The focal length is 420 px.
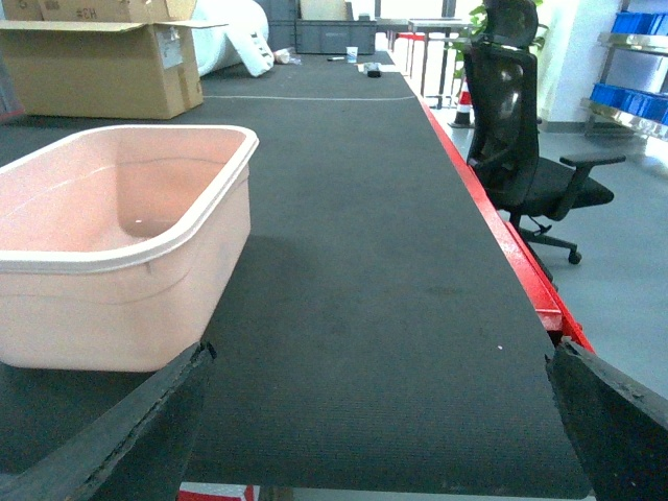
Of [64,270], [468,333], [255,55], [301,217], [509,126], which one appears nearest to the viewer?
[64,270]

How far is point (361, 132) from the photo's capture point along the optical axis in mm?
1111

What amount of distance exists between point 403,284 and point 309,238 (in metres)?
0.168

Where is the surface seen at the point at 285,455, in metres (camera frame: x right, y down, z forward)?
(-0.044, 0.157, 0.331)

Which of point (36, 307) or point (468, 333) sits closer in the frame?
point (36, 307)

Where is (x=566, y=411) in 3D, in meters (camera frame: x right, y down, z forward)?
(0.050, 0.034, 0.092)

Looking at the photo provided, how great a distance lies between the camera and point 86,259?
27.2cm

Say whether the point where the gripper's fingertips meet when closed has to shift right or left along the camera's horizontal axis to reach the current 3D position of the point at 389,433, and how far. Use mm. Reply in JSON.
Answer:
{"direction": "right", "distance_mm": 31}

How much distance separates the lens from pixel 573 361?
0.290 ft

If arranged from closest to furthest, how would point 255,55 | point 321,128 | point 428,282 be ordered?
point 428,282 → point 321,128 → point 255,55

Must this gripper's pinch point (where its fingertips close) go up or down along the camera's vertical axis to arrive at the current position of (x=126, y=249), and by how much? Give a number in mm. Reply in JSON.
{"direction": "up", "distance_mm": 29}

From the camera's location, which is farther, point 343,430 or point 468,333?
point 468,333

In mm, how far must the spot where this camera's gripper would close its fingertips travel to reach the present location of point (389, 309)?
370

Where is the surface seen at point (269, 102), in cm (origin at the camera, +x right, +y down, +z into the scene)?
(-24.4, -53.5, 143.0)

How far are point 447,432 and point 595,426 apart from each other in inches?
11.25

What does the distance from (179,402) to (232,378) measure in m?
0.313

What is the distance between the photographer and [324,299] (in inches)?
19.02

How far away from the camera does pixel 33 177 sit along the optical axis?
44.3cm

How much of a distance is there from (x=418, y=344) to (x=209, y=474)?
8.64 inches

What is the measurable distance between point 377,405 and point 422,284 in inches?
7.50

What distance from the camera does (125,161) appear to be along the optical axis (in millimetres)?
557

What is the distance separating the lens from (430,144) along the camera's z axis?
1021 mm

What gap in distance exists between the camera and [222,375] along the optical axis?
0.384 m

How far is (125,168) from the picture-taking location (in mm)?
560

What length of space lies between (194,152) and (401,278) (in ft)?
1.038

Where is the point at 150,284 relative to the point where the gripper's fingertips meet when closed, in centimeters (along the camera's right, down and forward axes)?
(-15.0, -0.4, 20.9)

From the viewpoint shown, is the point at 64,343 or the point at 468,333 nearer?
the point at 64,343
